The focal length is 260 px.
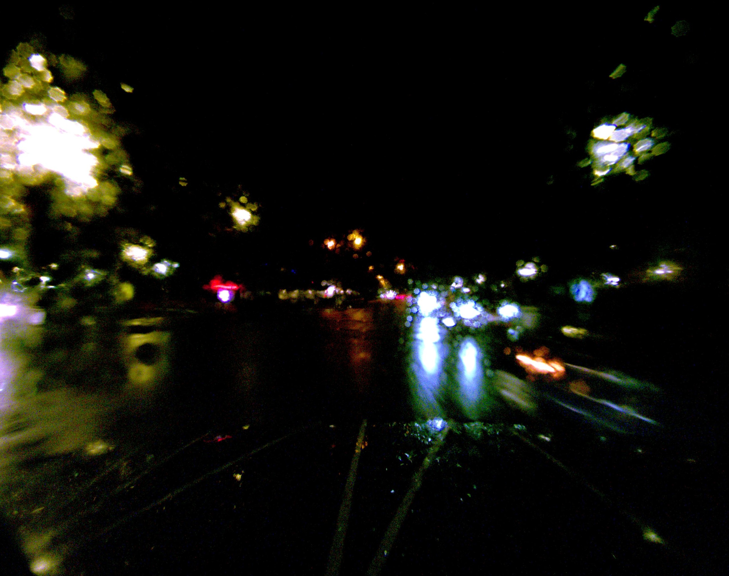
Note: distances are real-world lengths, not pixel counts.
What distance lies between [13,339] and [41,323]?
16.5 ft

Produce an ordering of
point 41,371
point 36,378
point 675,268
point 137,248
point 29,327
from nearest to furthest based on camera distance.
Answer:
point 36,378 < point 41,371 < point 29,327 < point 137,248 < point 675,268

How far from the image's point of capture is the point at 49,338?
10.6 metres

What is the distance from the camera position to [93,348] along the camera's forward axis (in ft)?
27.8

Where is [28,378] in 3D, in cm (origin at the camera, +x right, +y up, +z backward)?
(-720, -187, -547)

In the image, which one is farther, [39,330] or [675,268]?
[675,268]

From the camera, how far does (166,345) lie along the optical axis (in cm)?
851

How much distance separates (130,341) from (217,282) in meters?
47.8

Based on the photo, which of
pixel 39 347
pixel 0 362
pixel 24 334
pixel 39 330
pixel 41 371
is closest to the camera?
pixel 41 371

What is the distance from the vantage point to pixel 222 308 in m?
25.2

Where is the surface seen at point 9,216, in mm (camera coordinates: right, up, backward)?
(-62508, 13009, -44844)

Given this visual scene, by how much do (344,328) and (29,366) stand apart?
882 cm

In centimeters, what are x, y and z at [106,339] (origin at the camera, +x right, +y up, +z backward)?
(-1042, -196, -1027)

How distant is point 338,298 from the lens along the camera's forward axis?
98.4ft

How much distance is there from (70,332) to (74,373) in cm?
937

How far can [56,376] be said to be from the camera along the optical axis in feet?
18.3

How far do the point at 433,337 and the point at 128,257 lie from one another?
2249 inches

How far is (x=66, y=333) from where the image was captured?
11.5 metres

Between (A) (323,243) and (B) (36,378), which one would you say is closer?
(B) (36,378)

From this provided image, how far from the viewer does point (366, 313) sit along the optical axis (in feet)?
64.0

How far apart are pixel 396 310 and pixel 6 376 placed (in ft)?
67.6

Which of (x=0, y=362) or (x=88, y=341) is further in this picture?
(x=88, y=341)

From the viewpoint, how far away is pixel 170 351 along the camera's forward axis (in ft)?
24.9
